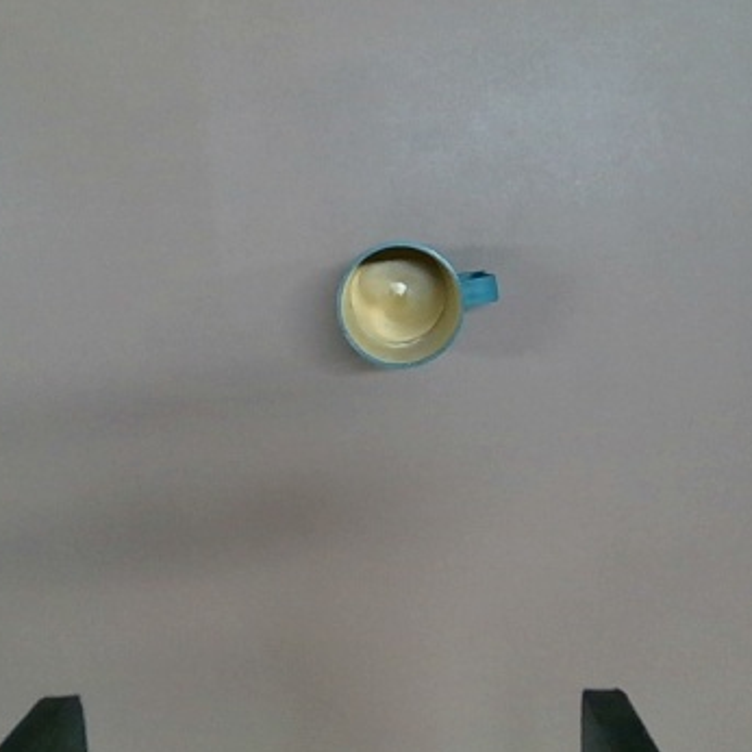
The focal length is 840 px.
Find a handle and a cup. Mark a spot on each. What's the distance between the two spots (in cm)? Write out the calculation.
Handle: at (479, 287), depth: about 61.3 cm
Cup: at (400, 298), depth: about 63.7 cm
Offset in the image plane: about 5.7 cm
Depth offset = 63.7 - 61.3 = 2.4 cm
Straight-line distance = sqrt(offset in the image plane^2 + depth offset^2) = sqrt(5.7^2 + 2.4^2) = 6.2 cm
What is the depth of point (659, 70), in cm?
60.5
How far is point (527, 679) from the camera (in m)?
0.704
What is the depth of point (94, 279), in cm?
64.7
